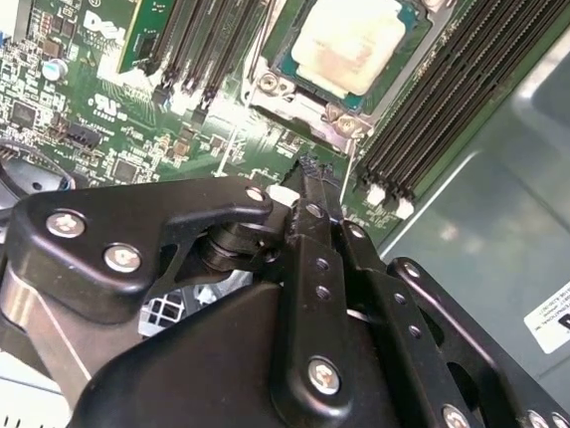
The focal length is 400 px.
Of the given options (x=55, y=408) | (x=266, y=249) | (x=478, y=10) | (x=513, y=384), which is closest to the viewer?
(x=513, y=384)

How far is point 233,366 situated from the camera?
6.4 centimetres

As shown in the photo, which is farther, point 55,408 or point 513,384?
point 55,408

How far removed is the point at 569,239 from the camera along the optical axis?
14.8cm

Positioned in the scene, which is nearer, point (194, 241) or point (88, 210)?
point (88, 210)

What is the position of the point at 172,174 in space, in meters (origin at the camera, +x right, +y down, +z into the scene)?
(-0.065, -0.023, 0.229)

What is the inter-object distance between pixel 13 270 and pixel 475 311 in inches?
6.76

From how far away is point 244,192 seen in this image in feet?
0.369

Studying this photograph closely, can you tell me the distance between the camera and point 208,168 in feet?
0.744

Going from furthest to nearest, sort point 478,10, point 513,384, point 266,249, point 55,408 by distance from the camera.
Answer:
point 55,408
point 478,10
point 266,249
point 513,384

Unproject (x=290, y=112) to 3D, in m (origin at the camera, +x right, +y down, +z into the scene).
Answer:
(0.003, -0.050, 0.196)

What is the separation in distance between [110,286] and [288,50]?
153mm

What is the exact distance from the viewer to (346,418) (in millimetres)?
65

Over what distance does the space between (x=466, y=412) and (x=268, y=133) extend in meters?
0.170

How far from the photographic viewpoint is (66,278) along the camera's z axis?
0.211ft

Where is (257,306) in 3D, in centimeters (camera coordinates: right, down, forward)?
(-0.6, 1.8, 7.9)

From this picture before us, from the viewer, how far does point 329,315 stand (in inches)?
3.04

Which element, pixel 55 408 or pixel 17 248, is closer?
pixel 17 248

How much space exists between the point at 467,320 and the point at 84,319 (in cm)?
9.3

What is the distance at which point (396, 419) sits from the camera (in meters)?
0.070

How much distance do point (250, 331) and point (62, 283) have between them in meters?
0.033

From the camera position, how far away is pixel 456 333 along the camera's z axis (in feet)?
0.335

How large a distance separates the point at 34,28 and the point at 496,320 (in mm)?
245
